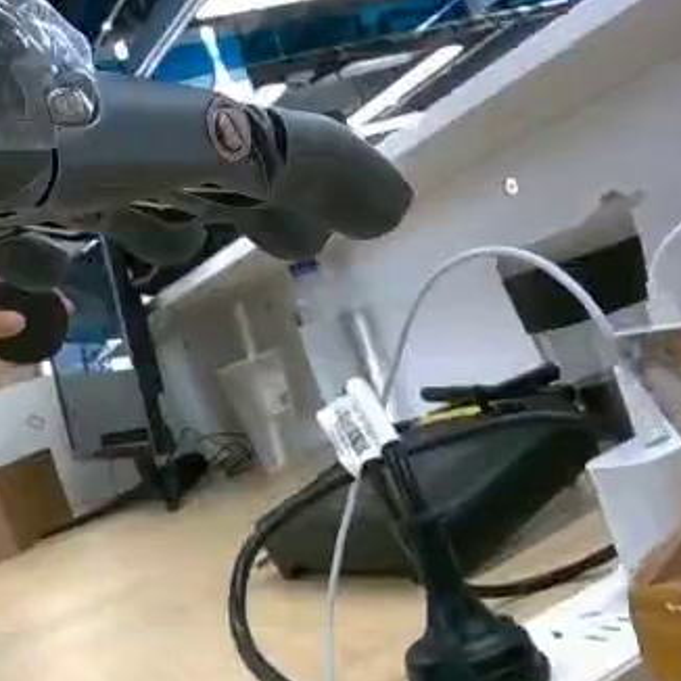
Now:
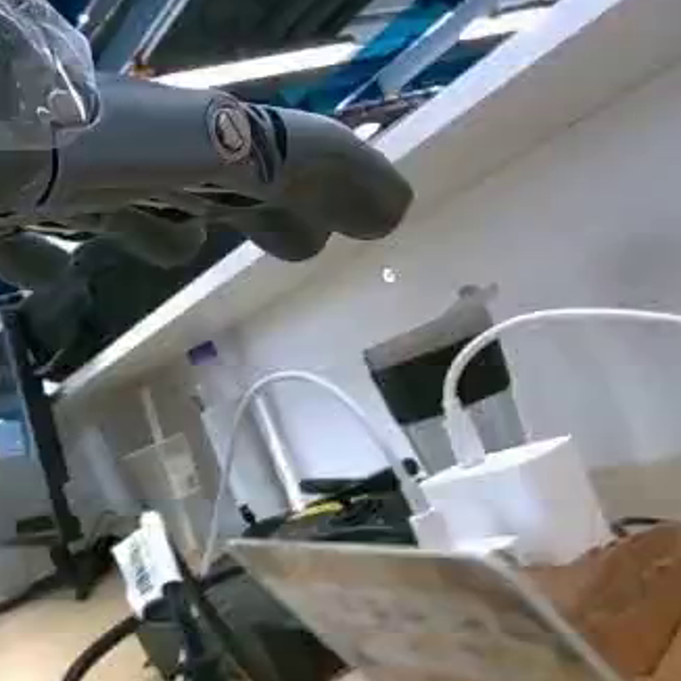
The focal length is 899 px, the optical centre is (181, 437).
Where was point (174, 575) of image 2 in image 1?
[392, 436]
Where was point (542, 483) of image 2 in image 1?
out of view
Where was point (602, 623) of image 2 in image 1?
out of view
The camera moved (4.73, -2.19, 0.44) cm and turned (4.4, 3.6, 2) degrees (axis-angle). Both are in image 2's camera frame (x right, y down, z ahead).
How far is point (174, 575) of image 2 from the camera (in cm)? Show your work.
Same point in image 1: (392, 436)
Lens distortion: small
Corrected for the turn = (392, 436) rotated by (-4.4, -3.6, -2) degrees = (335, 498)
Shift in x = 335 - 174 = 161 px
Pixels from centre = 335 - 181 = 154 px
Depth = (focal length * move right - pixels from centre * move ahead) / shift = (899 * 4.73 - 154 * 0.44) / 161 = (4252.27 - 67.76) / 161 = 4184.51 / 161 = 26.0 cm
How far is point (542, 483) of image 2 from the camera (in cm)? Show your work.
Same point in image 1: out of view, so can't triangulate
Depth ≈ 28.6 cm
